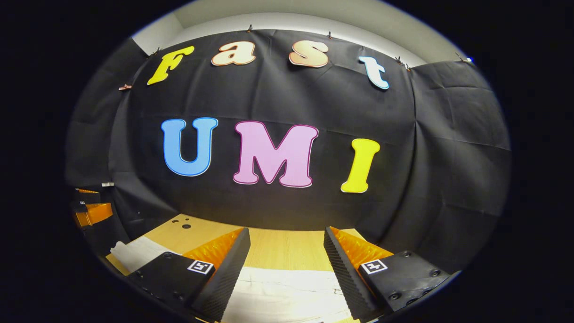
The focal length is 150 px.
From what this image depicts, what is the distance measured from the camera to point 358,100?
0.639m

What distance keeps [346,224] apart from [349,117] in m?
0.665

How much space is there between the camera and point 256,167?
0.647 meters

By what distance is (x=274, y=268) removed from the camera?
16.75 inches

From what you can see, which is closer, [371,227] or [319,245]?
[319,245]

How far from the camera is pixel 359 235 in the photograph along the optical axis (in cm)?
72.8

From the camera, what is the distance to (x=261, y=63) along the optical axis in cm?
56.7

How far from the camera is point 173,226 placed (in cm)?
58.1

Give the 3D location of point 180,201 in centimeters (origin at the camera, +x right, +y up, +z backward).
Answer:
(-60.7, -25.4, -66.9)

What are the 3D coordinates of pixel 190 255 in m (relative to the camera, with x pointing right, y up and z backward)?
(-0.073, -0.079, -0.074)

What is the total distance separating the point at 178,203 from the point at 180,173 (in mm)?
223

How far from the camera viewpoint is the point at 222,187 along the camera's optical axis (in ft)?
2.172

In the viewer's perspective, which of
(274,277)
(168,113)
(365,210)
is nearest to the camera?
(274,277)

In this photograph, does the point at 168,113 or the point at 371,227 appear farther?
the point at 371,227

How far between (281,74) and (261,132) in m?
0.328

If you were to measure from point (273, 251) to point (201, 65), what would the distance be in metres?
1.079

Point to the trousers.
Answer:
(286, 295)

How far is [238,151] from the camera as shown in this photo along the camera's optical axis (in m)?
0.635
